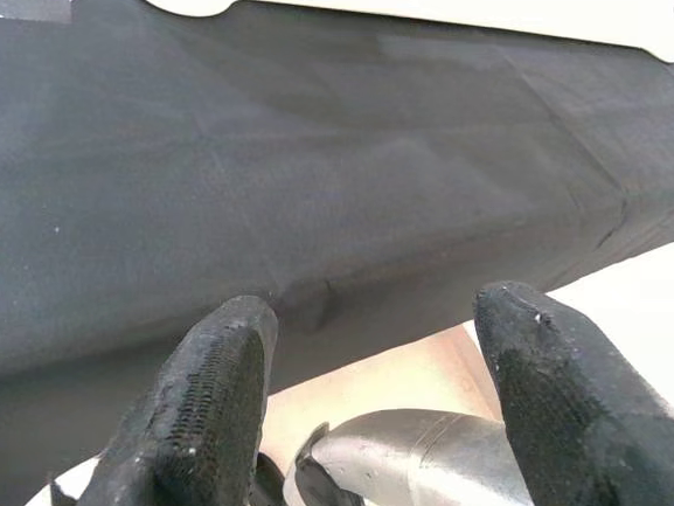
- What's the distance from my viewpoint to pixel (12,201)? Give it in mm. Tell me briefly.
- The depth of pixel (12,201) is 173 mm.
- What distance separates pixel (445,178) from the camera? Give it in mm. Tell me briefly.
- The camera is separated from pixel (445,178) by 273 mm.
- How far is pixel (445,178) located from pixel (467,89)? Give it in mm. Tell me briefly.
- The distance separating pixel (445,178) and pixel (467,89) is roughly 93 mm.
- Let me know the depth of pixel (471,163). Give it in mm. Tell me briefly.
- Pixel (471,163) has a depth from the camera of 289 mm.
